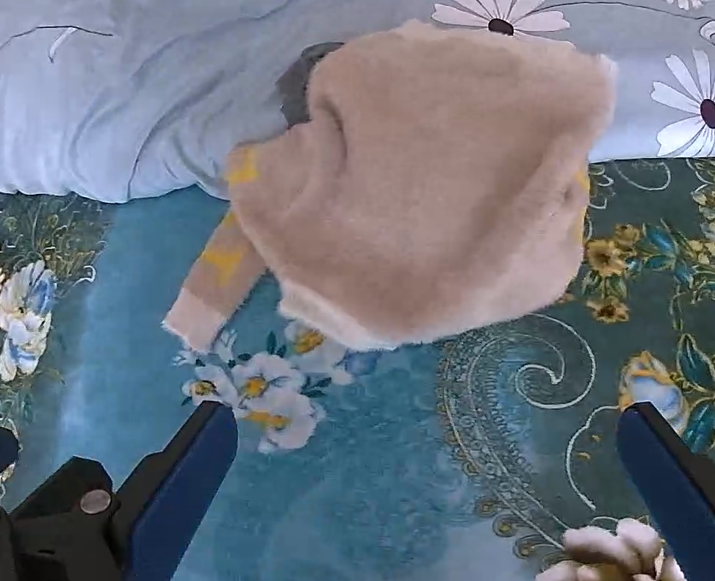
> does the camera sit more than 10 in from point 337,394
Yes
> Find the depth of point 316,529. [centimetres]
I'd say 35.4 cm.
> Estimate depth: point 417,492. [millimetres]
Its depth is about 354 mm.
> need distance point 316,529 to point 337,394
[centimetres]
12.6 cm or so.
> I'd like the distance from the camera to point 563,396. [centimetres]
Close to 36.7 cm.
